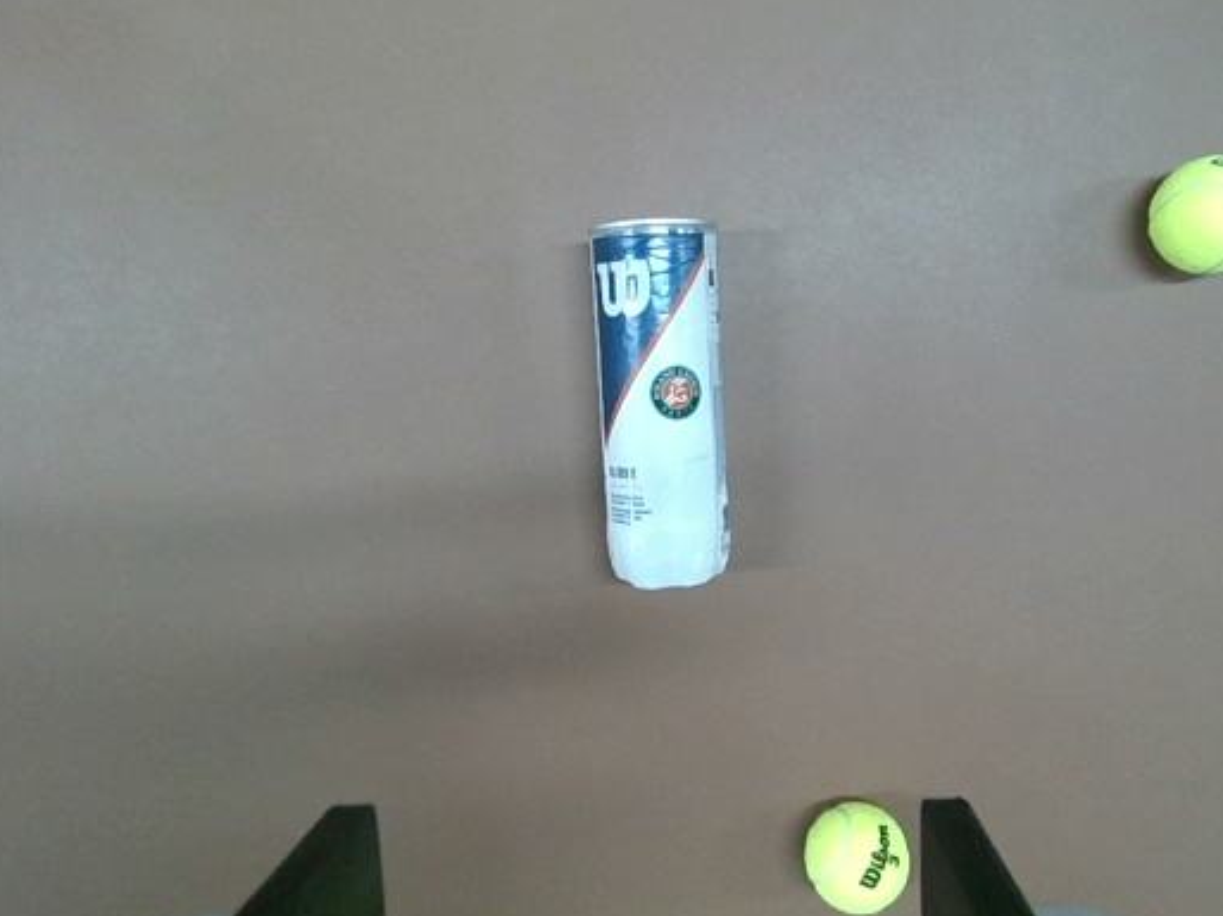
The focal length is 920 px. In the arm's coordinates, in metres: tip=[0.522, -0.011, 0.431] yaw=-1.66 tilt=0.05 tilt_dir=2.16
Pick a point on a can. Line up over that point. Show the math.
Can: at (650, 262)
Going straight down, the gripper lands at: (710, 489)
Offset right in the picture ≈ -0.030 m
Offset up in the picture ≈ 0.127 m
Picture right, in the arm's axes = (cos(yaw), sin(yaw)) = (cos(-1.66), sin(-1.66)) = (-0.089, -0.996)
Picture up, in the arm's axes = (-sin(yaw), cos(yaw)) = (0.996, -0.089)
Move = offset right * picture right + offset up * picture up = -0.030 * (-0.089, -0.996) + 0.127 * (0.996, -0.089) = (0.129, 0.019) m
Target = tip + move = (0.522, -0.011) + (0.129, 0.019) = (0.651, 0.008) m
Length of the move = sqrt(0.129^2 + 0.019^2) = 0.130 m
Lined up to begin with (within 0.02 m)? 0.130 >= 0.02, so no
